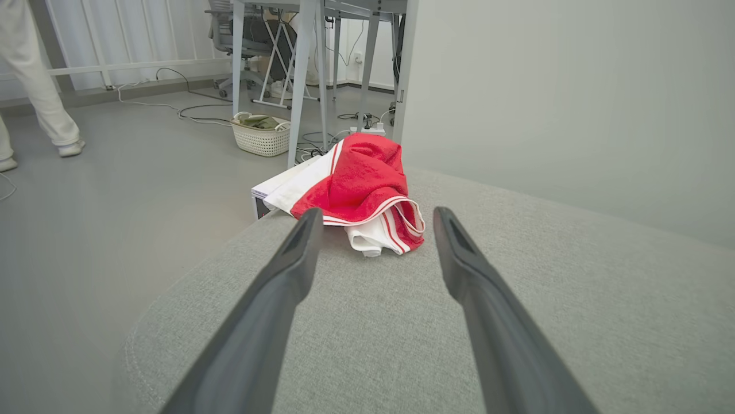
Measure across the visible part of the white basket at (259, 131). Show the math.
True size ≈ 21.7 cm
Endpoints: (256, 154), (262, 114)
Size in the image = √((262 - 256)² + (154 - 114)²) = 40 px
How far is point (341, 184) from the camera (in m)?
0.345
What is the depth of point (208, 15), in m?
2.486
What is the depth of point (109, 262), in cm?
79.3
